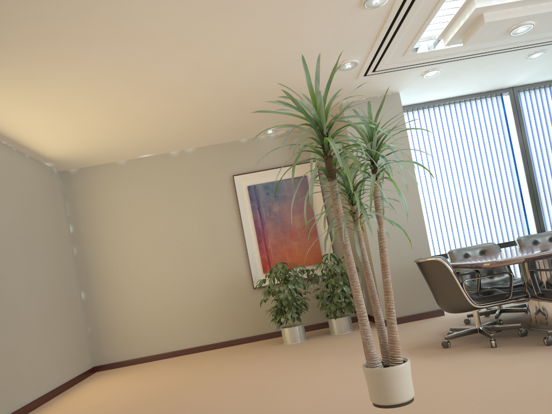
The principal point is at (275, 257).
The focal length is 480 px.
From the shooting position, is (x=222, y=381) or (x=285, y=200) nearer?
(x=222, y=381)

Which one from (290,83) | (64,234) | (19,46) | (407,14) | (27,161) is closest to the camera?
(19,46)

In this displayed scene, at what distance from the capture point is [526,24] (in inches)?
176

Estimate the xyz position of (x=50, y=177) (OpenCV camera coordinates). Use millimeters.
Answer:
(-3191, -1131, 6723)

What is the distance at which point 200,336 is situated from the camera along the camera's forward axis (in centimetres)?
711

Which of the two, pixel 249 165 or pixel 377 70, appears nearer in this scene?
pixel 377 70

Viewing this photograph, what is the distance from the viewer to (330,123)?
2468 mm

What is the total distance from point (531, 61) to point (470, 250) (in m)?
2.70

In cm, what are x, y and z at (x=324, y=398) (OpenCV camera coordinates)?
(36, 104, 352)

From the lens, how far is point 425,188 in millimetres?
7126

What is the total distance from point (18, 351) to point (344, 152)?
4257 millimetres

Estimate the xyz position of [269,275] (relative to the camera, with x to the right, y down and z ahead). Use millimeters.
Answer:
(-95, 250, 6737)

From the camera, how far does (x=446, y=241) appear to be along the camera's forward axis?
7114 millimetres

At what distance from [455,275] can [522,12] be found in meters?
2.49

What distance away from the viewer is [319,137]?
251cm

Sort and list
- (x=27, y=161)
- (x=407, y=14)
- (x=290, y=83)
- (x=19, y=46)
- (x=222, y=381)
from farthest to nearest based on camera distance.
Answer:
(x=27, y=161) > (x=290, y=83) > (x=222, y=381) > (x=407, y=14) > (x=19, y=46)

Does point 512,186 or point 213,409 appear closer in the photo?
point 213,409

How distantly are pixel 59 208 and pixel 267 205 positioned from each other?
300cm

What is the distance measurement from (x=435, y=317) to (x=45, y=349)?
192 inches

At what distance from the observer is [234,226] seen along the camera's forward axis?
23.6 feet

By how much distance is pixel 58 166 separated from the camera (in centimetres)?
687

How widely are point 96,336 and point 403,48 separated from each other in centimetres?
562

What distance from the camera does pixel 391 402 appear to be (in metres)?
2.43
